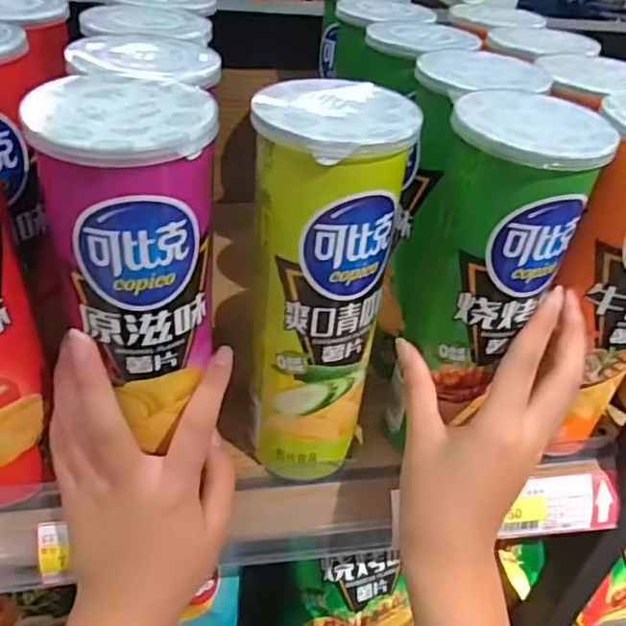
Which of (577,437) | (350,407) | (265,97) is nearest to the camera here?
(265,97)

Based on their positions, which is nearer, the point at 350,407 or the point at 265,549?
the point at 350,407

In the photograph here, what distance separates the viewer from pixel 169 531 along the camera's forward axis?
301 millimetres

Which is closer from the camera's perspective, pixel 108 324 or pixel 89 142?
pixel 89 142

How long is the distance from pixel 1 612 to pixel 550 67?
0.561 meters

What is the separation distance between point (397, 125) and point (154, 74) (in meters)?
0.111

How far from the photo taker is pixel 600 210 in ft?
0.977

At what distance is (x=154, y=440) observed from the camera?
311mm

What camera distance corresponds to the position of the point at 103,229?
0.755ft

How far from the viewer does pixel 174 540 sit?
0.992ft

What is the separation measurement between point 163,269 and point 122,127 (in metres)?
0.057

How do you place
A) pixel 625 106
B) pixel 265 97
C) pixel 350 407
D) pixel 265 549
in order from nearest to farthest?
pixel 265 97
pixel 625 106
pixel 350 407
pixel 265 549

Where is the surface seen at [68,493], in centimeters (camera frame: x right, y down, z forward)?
(-12.4, 9.2, 30.9)

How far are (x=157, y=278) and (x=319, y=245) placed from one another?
6.8 cm

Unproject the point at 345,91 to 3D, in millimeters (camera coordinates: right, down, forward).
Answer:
(14, -98, 270)

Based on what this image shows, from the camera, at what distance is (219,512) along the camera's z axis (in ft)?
1.054

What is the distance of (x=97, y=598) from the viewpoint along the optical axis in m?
0.302

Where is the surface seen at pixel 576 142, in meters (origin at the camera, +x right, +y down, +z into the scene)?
(0.109, -0.070, 0.251)

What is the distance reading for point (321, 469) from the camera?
14.16 inches

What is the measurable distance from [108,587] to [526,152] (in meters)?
0.278

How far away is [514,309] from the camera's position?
29.3 cm

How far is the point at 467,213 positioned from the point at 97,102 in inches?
6.35

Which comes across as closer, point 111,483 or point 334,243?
point 334,243
